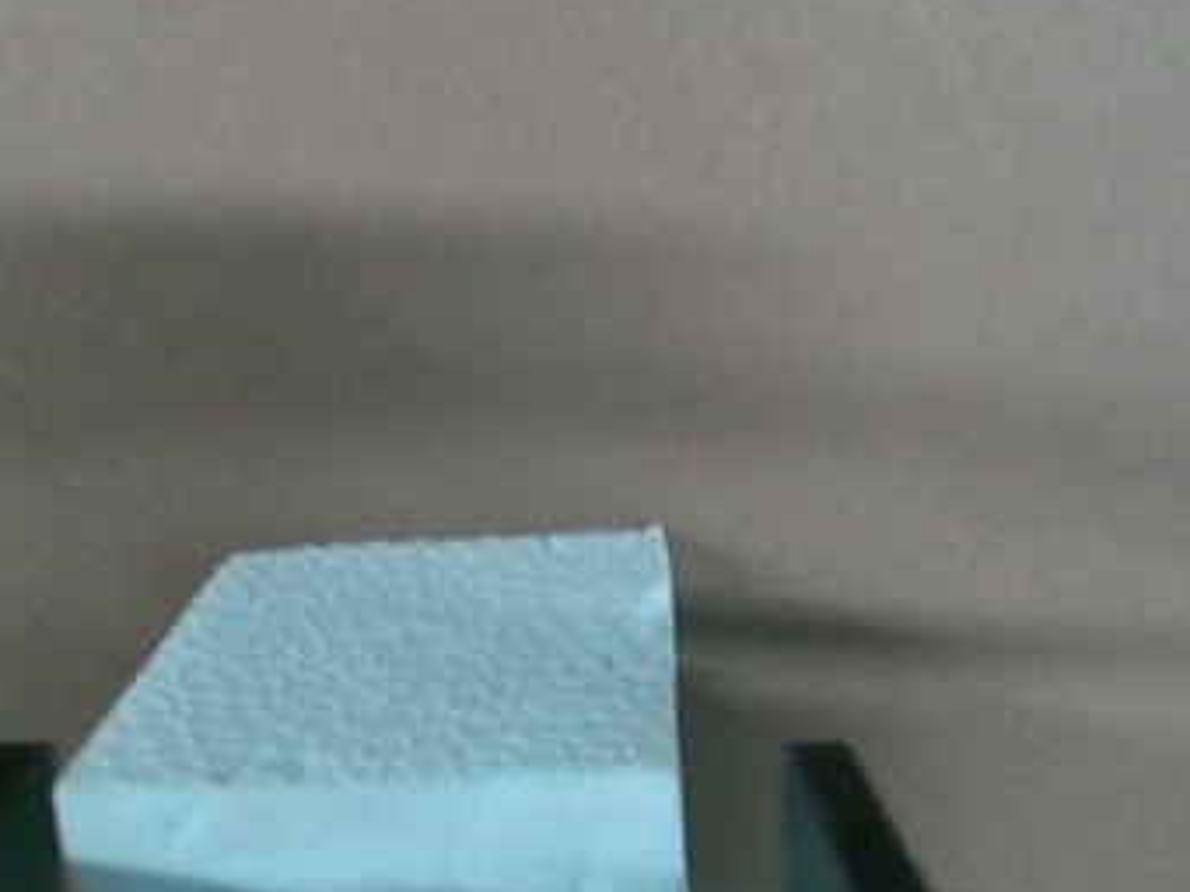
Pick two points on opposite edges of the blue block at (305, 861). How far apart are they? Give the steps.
Real span ~ 5.4 cm
Edge pixels: (78, 873), (679, 843)
Span in pixels = sqrt((679 - 78)**2 + (873 - 843)**2) = 602 px
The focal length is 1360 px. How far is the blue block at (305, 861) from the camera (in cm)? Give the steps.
Distance from the camera = focal length * real span / span in pixels = 1360 * 5.4 / 602 = 12.2 cm
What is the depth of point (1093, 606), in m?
0.173
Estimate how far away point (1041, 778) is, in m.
0.178
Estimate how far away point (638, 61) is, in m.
0.164
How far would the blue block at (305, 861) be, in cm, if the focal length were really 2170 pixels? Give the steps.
Distance from the camera = focal length * real span / span in pixels = 2170 * 5.4 / 602 = 19.5 cm
